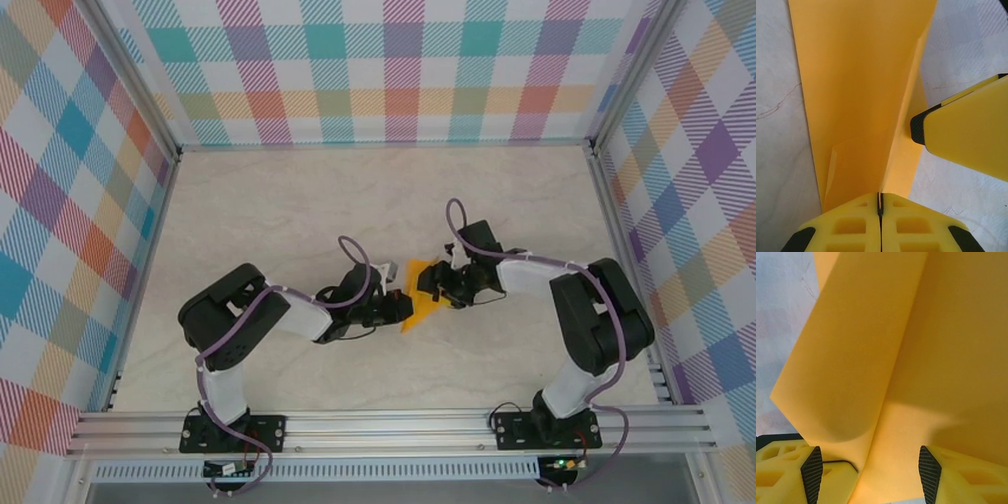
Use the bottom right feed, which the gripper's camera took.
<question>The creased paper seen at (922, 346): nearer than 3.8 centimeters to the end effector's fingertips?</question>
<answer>No.</answer>
